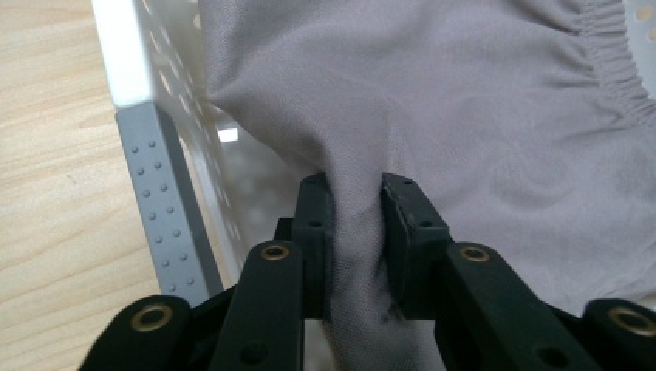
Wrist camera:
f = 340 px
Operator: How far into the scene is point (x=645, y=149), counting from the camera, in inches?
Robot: About 6.4 inches.
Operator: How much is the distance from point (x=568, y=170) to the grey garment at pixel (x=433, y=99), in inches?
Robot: About 2.8 inches.
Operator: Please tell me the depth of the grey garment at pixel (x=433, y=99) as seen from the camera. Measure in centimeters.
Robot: About 15.4 centimeters.
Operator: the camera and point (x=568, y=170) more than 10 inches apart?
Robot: Nope.
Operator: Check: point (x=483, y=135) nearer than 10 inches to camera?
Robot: Yep.
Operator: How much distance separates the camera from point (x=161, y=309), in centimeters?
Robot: About 6.0 centimeters.
